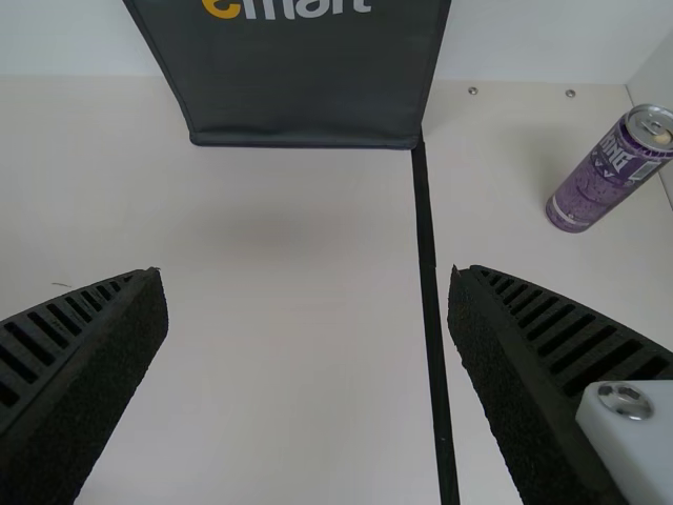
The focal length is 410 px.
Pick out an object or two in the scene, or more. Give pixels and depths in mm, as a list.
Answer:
- purple can [610, 169]: 392 mm

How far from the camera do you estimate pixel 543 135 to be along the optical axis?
1.820 feet

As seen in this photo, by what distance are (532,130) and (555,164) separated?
2.32 inches

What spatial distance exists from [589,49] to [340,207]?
403mm

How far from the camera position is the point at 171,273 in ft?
1.52

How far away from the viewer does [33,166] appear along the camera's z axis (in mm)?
522

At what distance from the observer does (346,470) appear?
0.38m

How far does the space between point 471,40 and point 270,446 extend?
1.778ft

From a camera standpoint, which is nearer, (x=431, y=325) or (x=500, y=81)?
(x=431, y=325)

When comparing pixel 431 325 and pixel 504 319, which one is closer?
pixel 504 319

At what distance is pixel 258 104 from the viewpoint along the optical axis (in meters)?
0.48

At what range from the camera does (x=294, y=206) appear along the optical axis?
19.77 inches

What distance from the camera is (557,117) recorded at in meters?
0.57

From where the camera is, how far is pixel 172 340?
1.417 ft

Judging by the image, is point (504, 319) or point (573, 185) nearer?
point (504, 319)

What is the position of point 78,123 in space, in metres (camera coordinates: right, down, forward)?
(-0.350, -0.173, 0.552)

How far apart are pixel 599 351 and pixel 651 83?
0.66 metres

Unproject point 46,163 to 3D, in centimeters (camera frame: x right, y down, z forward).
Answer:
(-37.3, -11.3, 52.4)
